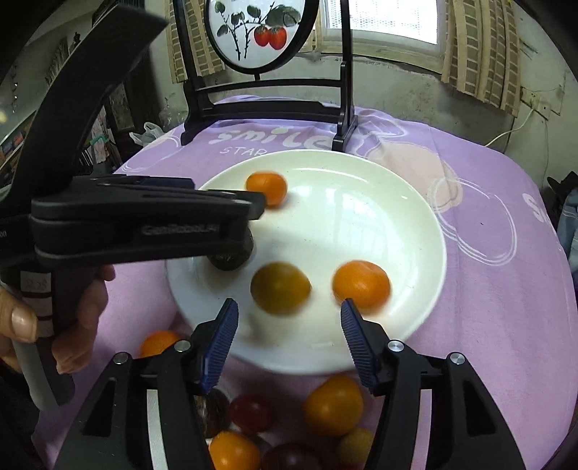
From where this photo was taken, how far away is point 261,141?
It's roughly 35.1 centimeters from the lens.
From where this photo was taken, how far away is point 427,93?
It's roughly 61.5 centimeters from the lens.
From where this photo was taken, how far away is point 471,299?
It's roughly 15.0 centimeters from the lens.
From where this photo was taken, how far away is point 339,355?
It's roughly 12.4 centimeters from the lens.
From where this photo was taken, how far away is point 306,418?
It's roughly 10.6 centimeters from the lens.
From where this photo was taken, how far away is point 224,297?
It's roughly 17.6 centimeters from the lens.
